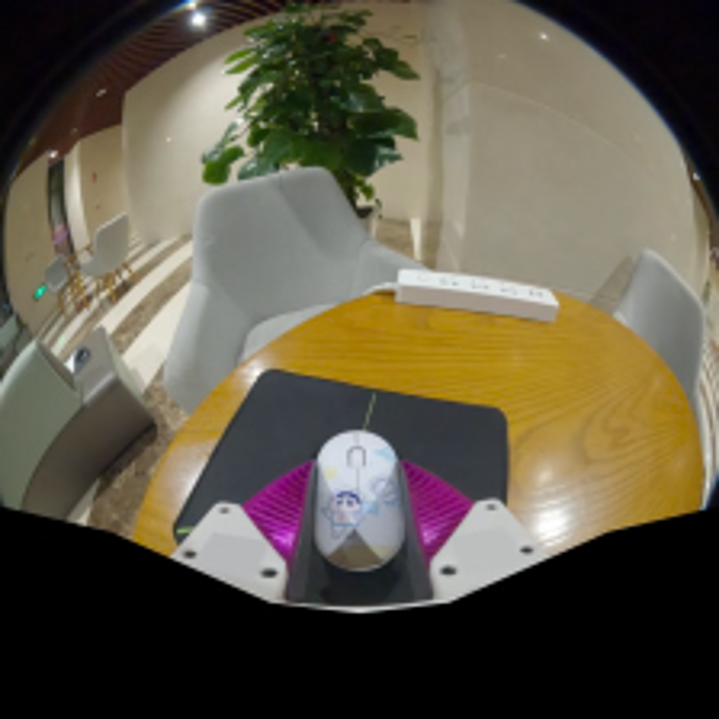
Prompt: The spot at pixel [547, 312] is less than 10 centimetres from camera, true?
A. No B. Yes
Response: A

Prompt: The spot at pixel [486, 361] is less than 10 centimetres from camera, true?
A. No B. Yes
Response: A

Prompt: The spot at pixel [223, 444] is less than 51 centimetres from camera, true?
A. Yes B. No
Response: A

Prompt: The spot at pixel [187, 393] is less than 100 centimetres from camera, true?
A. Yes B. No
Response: A

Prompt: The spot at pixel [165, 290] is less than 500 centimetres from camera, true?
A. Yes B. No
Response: A

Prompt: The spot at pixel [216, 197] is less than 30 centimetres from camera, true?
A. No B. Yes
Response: A

